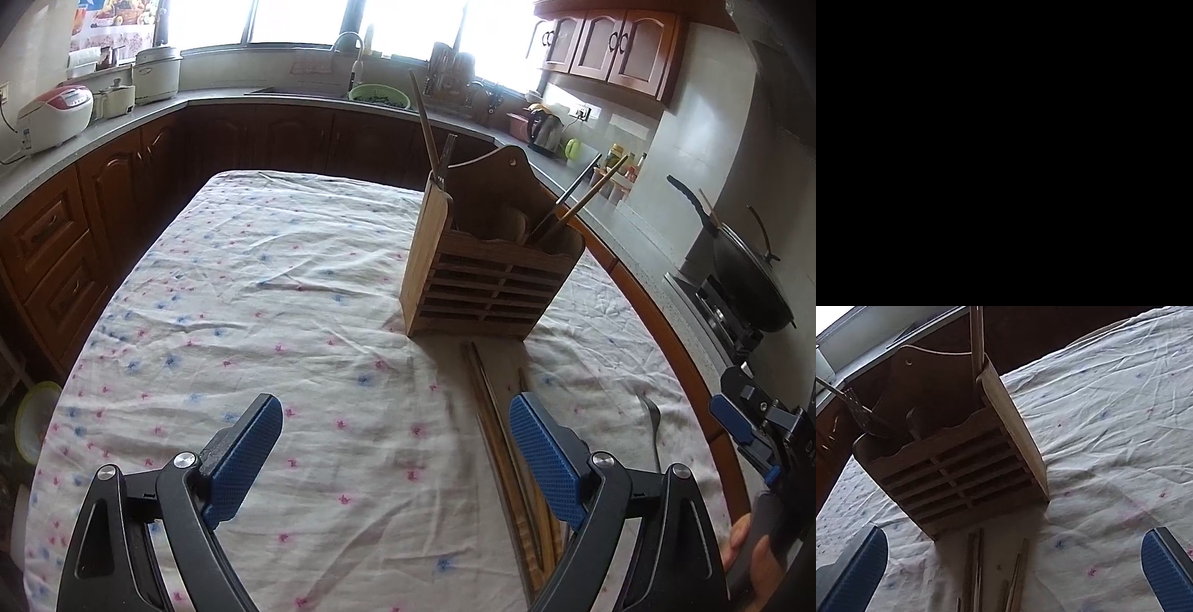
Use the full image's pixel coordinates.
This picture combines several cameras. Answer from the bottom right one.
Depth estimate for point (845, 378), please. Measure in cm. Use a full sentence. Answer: Looking through the camera, point (845, 378) is about 155.3 centimetres away.
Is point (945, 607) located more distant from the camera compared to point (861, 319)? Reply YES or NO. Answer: NO
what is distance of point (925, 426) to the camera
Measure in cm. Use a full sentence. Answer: Measured from the camera, point (925, 426) is 30.1 centimetres away.
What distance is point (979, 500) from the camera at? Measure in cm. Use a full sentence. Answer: The distance between the lens and point (979, 500) is 33.8 centimetres.
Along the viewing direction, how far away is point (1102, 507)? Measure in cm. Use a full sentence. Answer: Point (1102, 507) is at a depth of 29.1 centimetres.
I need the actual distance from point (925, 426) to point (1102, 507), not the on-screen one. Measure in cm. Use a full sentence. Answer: distance from point (925, 426) to point (1102, 507) is roughly 16.8 centimetres
